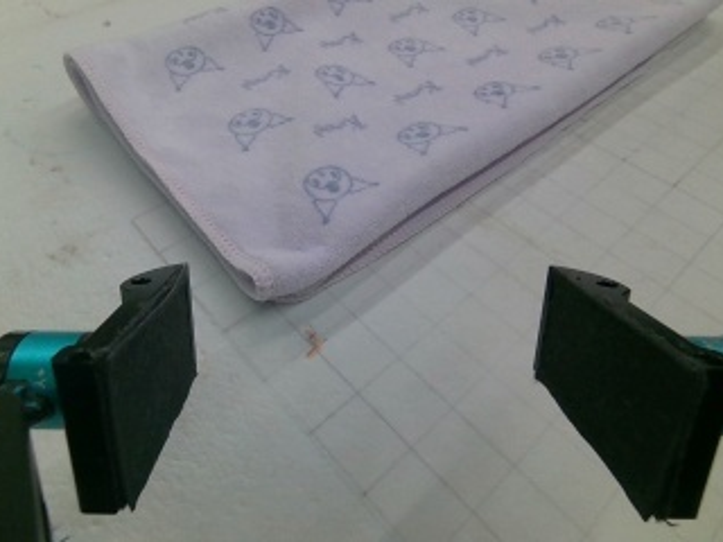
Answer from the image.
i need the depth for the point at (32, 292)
about 17.4cm
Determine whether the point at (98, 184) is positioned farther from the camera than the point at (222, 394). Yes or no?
yes
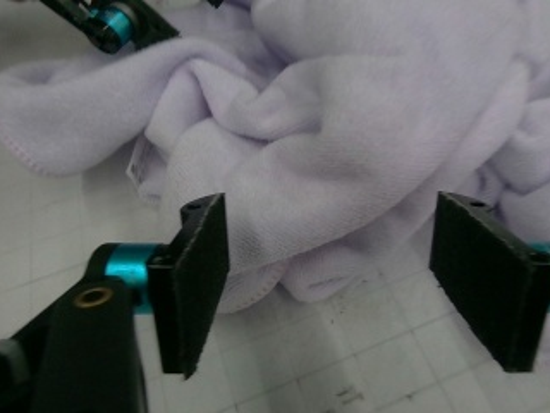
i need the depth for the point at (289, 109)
about 13.0cm
